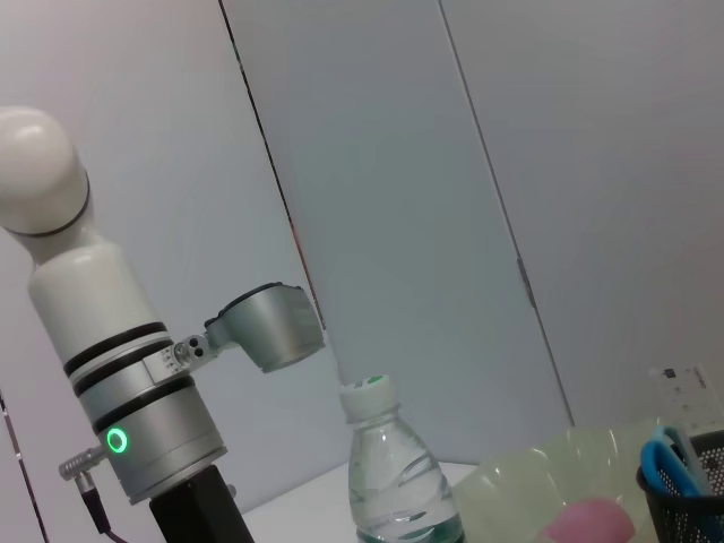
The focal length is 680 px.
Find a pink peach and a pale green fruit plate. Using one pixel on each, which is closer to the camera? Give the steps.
Pink peach: at (589, 523), depth ≈ 43.3 cm
Pale green fruit plate: at (519, 481), depth ≈ 56.2 cm
Depths: 43.3 < 56.2
Closer to the camera: pink peach
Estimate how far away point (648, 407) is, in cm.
56.5
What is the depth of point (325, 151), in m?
0.837
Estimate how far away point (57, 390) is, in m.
0.778
